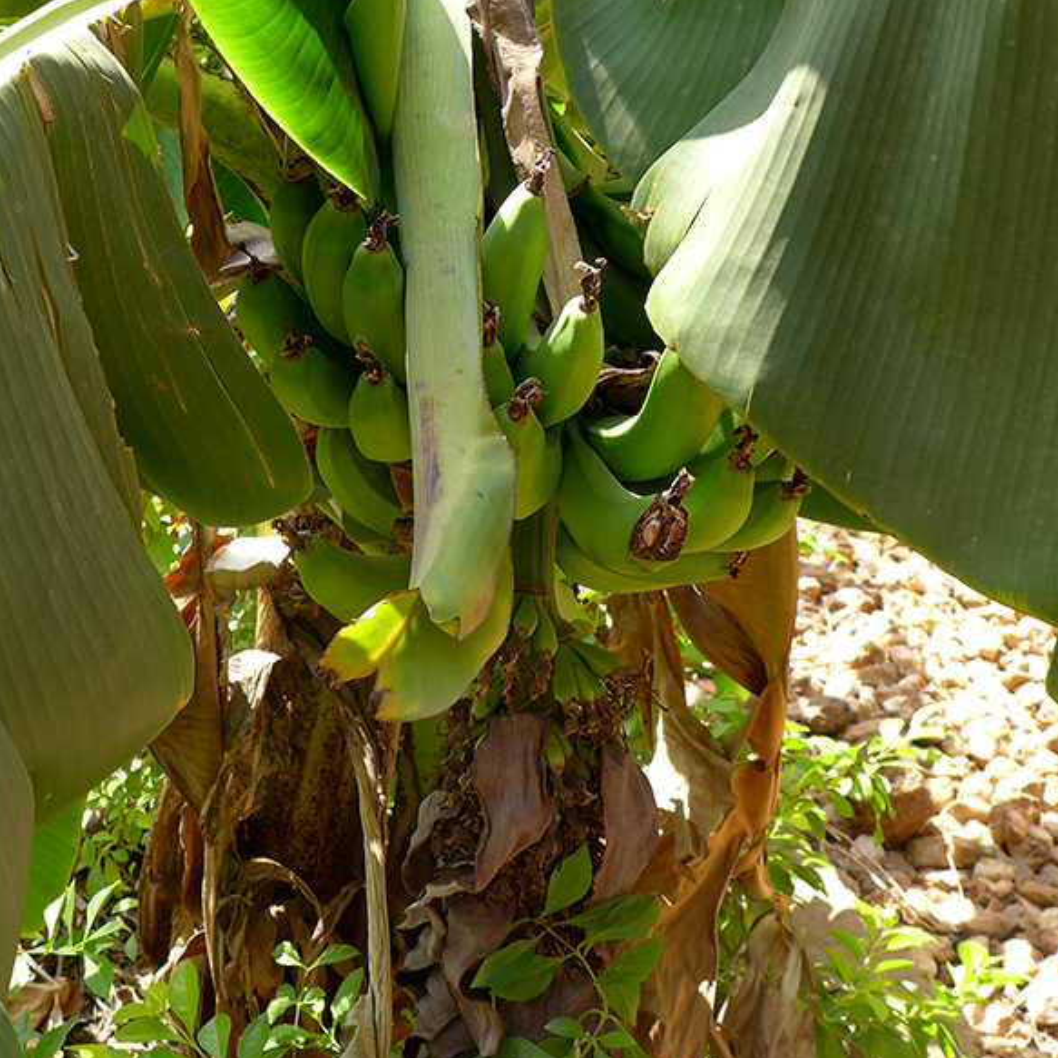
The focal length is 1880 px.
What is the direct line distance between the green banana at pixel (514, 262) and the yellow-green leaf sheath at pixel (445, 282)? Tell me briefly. About 0.11 metres, straight-line.
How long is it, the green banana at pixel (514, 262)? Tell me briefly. 0.13 metres, roughly.
